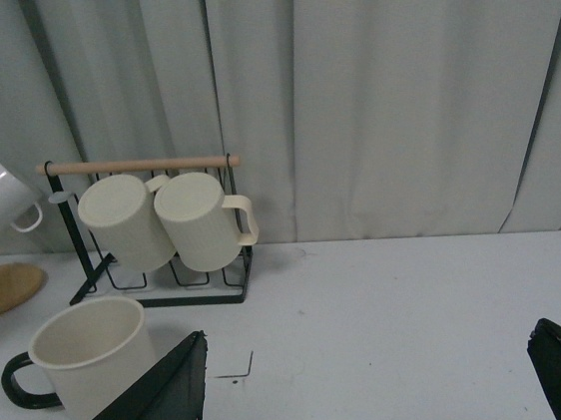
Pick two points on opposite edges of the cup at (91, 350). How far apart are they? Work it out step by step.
Actual size ~ 14.0 cm
Edges: (27, 407), (141, 307)
Size in the image = sqrt((141 - 27)**2 + (407 - 307)**2) = 152 px
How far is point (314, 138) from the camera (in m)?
0.54
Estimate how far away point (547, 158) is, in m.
0.57
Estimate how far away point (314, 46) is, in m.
0.47
